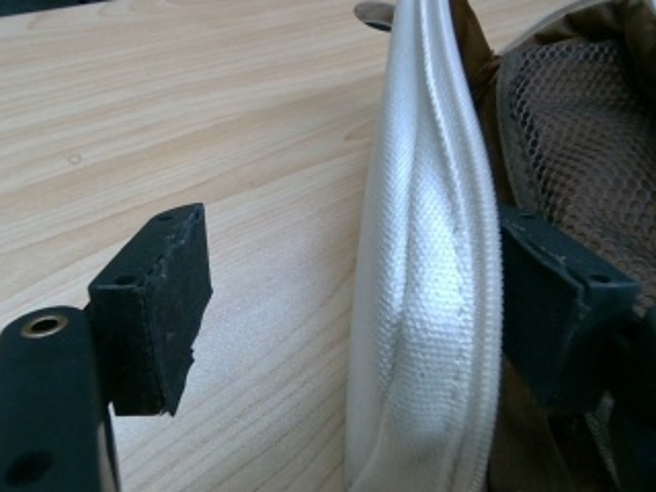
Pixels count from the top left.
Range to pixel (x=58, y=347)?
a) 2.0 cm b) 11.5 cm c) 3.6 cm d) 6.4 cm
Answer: d
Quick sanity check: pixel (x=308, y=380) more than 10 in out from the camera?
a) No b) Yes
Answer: a
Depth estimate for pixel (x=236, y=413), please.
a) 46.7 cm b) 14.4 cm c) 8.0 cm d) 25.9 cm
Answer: b
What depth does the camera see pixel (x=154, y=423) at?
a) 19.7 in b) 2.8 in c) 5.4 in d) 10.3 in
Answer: c
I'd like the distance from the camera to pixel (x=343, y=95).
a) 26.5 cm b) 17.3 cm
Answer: a
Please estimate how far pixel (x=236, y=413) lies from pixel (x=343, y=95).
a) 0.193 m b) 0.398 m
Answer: a
